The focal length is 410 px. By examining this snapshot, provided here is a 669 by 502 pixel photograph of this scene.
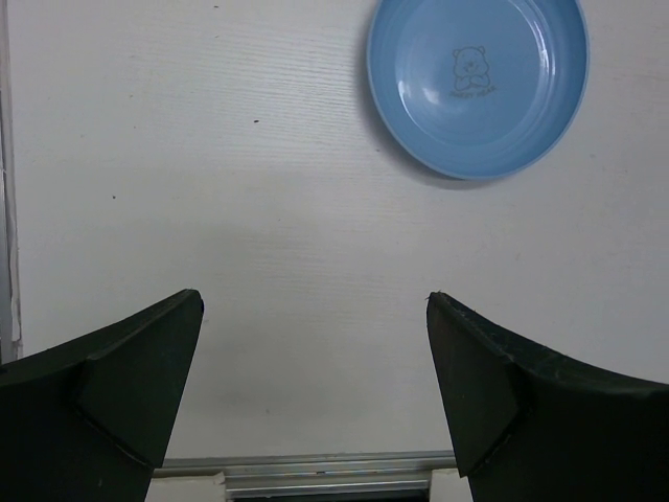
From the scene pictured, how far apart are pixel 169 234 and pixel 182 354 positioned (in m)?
0.24

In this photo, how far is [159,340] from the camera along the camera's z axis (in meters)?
0.12

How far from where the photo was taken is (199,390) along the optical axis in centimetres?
37.8

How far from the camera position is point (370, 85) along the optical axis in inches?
13.26

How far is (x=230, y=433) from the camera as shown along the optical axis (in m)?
0.39

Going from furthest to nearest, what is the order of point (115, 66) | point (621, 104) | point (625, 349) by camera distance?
point (625, 349)
point (621, 104)
point (115, 66)

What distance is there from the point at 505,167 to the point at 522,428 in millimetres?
335

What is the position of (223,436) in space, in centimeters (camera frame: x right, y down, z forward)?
(-9.8, 17.2, 38.7)

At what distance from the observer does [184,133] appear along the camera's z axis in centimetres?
34.5

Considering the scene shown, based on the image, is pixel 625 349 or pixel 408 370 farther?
pixel 625 349

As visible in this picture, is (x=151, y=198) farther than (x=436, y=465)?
No

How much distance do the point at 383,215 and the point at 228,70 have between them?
0.18 metres

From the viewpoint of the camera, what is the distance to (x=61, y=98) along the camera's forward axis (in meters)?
0.33

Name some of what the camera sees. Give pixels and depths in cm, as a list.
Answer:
- table [315,303]: 38.0 cm
- metal rail [325,482]: 40.9 cm

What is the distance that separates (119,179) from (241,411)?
23.5 centimetres

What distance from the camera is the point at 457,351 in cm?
11.3

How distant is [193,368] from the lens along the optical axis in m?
0.38

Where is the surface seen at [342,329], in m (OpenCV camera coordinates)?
(0.015, 0.070, 0.387)
